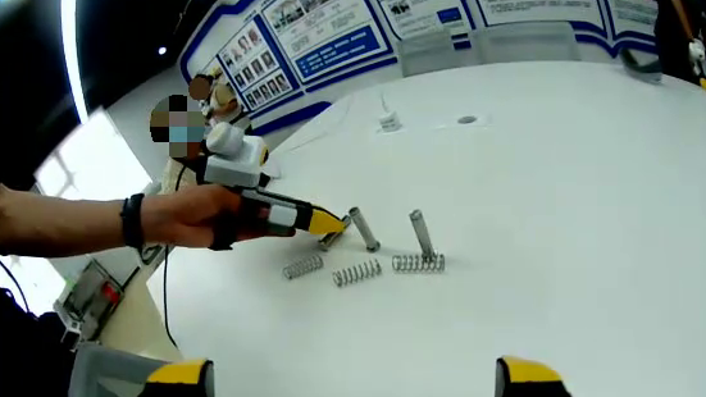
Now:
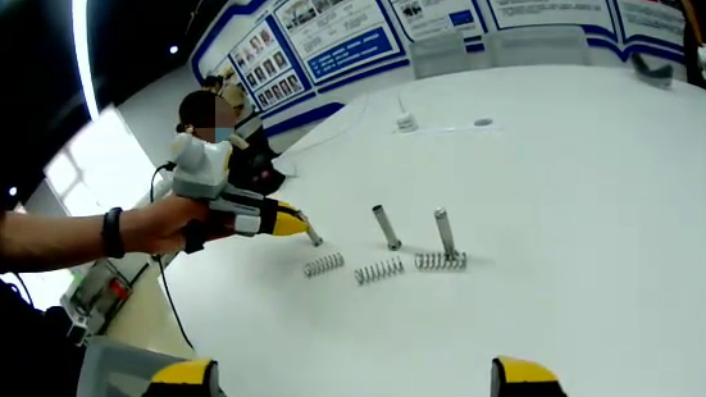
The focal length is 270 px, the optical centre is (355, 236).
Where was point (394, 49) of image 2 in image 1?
[381, 47]
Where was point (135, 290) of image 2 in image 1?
[126, 294]
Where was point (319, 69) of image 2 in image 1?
[307, 69]
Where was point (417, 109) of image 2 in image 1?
[400, 108]
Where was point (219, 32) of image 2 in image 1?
[208, 32]
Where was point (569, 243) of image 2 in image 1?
[551, 243]
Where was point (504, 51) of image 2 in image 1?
[491, 48]
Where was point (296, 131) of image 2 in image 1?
[284, 130]
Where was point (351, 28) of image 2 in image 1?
[339, 27]
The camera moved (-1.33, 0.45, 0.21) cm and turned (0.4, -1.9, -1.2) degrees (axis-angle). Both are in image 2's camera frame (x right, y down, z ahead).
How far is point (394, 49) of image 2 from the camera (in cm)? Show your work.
In image 1: (381, 47)
Lens distortion: too large to triangulate
Depth ≈ 190.7 cm
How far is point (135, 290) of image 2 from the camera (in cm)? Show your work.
In image 1: (126, 294)
Lens distortion: too large to triangulate
Depth ≈ 302.0 cm
